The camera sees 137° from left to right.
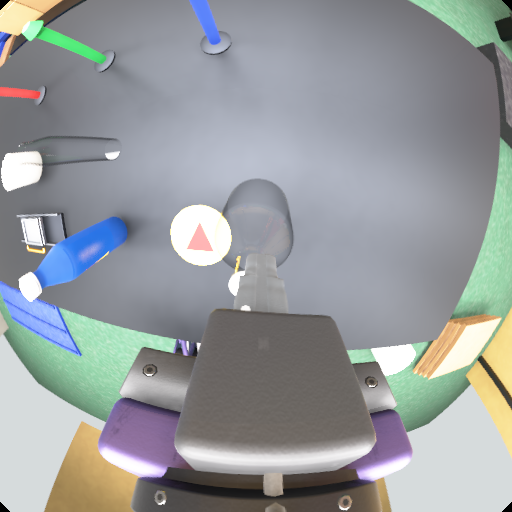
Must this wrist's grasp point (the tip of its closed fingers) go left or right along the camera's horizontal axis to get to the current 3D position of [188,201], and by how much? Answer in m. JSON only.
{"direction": "left", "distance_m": 0.111}

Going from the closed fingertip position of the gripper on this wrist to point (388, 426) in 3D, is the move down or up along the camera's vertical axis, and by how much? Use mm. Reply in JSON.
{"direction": "down", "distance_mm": 40}

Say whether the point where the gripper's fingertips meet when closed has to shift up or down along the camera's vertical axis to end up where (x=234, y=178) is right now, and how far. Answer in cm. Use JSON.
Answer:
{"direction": "up", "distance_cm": 12.2}

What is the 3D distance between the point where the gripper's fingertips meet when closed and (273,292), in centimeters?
5.6

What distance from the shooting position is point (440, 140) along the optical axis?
25.4cm

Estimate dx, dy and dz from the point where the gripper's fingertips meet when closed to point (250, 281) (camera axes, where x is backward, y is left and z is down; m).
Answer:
(0.045, 0.007, 0.009)

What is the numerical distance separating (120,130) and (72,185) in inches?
6.33

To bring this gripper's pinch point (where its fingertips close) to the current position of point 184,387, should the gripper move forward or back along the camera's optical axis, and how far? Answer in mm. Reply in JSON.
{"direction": "back", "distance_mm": 120}

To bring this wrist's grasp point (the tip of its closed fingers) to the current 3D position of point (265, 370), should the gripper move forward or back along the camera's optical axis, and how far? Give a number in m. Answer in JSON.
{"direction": "back", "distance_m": 0.135}

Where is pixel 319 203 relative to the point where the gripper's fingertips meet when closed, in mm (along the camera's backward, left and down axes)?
(-150, -96, -88)

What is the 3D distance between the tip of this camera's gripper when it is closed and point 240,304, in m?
0.069

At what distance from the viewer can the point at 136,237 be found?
347mm

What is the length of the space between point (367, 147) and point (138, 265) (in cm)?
45.6

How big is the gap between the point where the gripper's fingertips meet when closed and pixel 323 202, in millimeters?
202

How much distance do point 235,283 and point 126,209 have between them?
0.920ft

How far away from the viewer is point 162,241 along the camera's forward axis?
1.146ft

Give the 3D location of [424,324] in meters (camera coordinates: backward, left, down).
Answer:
(-0.427, -0.451, 0.183)

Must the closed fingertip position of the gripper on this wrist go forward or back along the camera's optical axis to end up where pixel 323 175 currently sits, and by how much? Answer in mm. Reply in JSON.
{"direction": "forward", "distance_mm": 132}

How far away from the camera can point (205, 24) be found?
0.499 feet

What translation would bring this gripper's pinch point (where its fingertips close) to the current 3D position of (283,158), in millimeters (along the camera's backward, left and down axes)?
(-125, -37, -150)
